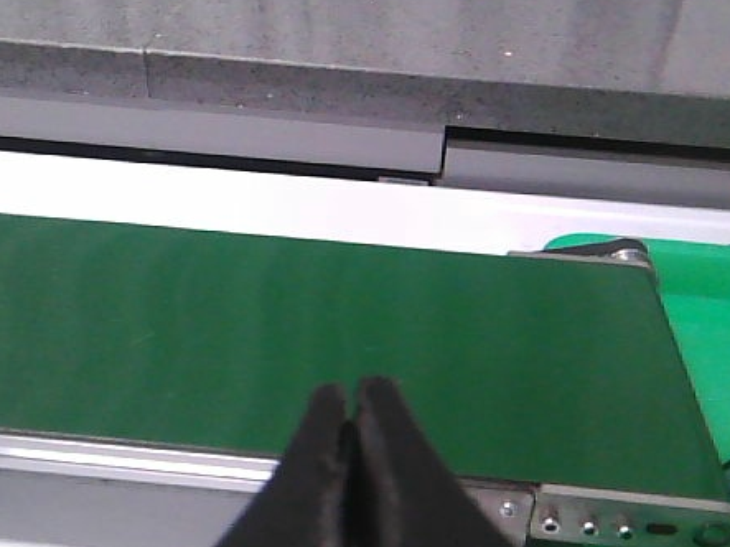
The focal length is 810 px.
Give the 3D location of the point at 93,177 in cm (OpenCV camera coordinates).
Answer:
(-20.5, -7.3, 60.5)

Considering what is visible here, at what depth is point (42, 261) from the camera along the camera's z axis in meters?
0.41

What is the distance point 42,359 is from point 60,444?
0.05 m

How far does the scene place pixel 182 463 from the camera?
329 millimetres

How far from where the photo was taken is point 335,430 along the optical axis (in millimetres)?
97

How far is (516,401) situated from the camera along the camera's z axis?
1.160 feet

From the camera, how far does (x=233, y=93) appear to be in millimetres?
578

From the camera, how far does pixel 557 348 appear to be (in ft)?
1.25

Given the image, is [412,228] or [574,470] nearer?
[574,470]

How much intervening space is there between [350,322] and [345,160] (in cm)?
25.9

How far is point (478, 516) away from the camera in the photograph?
0.263 feet

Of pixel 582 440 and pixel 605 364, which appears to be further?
pixel 605 364

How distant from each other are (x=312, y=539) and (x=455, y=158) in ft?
1.83

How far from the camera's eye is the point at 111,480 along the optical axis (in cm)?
33.7

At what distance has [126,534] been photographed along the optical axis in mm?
375

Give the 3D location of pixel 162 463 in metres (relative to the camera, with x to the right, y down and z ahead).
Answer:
(-0.081, 0.076, 0.330)

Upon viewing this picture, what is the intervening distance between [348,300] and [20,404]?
153 millimetres

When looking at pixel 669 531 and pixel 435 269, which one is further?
pixel 435 269

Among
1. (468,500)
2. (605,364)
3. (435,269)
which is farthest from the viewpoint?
(435,269)

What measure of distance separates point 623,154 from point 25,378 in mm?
447

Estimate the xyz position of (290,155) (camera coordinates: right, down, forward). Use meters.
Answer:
(-0.058, -0.091, 0.623)

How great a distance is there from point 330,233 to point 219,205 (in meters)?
0.09

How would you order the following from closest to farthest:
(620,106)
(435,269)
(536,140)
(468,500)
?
(468,500)
(435,269)
(620,106)
(536,140)
